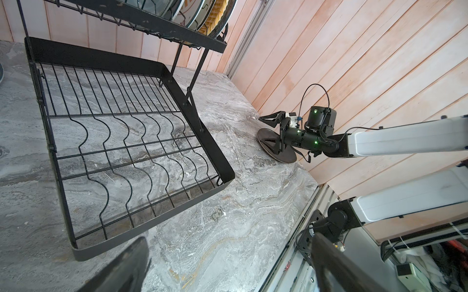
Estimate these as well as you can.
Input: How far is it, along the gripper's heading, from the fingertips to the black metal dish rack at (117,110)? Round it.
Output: Roughly 0.34 m.
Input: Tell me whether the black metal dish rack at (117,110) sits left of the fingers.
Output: Yes.
